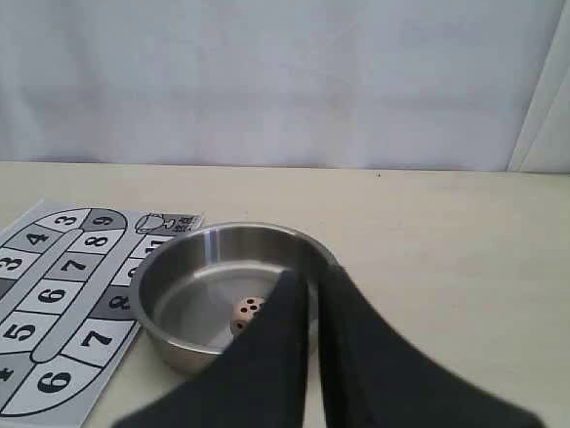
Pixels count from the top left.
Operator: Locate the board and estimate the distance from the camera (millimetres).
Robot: column 50, row 309, 445 millimetres
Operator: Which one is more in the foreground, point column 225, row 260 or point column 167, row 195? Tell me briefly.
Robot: Point column 225, row 260.
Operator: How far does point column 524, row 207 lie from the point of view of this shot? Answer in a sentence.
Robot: I'd estimate 631 millimetres.
